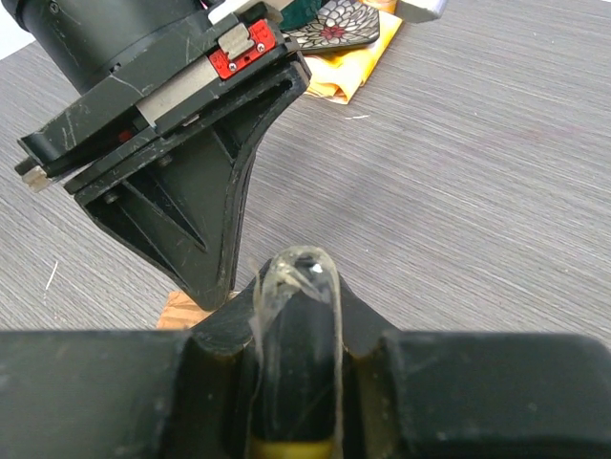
Pixel [361, 437] is at a depth of 0.050 m.
Measured from the camera, pixel [247, 61] is 0.109 m away.
The segment joining pixel [250, 226] and pixel [585, 122] has a length of 0.317 m.
